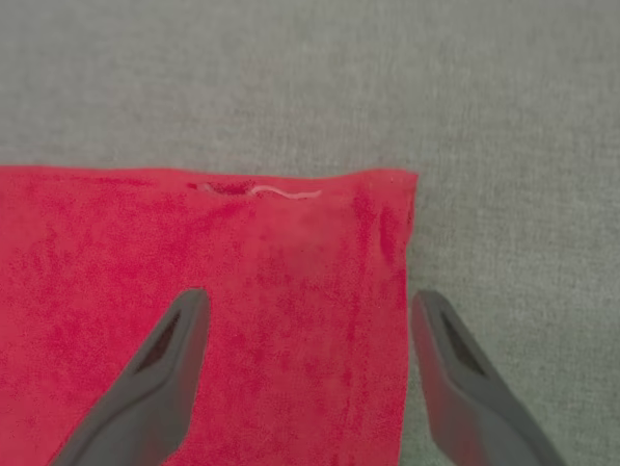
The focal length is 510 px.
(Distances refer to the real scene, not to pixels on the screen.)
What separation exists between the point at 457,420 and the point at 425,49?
175 mm

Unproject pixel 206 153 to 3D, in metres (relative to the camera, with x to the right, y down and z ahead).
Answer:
(-0.041, -0.031, 0.200)

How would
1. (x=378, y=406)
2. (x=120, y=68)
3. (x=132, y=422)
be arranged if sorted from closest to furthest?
1. (x=132, y=422)
2. (x=378, y=406)
3. (x=120, y=68)

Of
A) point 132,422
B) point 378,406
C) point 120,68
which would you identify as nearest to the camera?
point 132,422

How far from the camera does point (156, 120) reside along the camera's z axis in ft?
0.681

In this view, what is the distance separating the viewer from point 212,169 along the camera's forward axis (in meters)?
0.197

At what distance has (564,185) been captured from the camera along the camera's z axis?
189 mm

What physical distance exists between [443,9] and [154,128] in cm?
13.8

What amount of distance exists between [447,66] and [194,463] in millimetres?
177

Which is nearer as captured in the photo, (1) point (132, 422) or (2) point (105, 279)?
(1) point (132, 422)

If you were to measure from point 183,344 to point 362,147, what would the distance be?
5.07 inches

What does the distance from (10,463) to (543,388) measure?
169 mm

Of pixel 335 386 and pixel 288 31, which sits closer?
pixel 335 386

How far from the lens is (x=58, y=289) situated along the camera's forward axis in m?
0.176

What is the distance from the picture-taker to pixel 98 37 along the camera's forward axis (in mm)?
229

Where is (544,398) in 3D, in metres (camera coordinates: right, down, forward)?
(0.074, 0.052, 0.162)

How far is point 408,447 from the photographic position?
0.158 metres

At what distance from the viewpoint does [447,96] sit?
0.206m

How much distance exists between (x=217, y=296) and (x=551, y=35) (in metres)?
0.179

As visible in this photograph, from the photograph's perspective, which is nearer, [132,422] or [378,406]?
[132,422]

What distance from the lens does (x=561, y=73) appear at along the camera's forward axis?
209 millimetres

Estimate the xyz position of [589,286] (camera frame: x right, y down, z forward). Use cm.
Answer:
(9.5, 1.8, 17.4)

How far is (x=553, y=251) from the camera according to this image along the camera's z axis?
179 mm
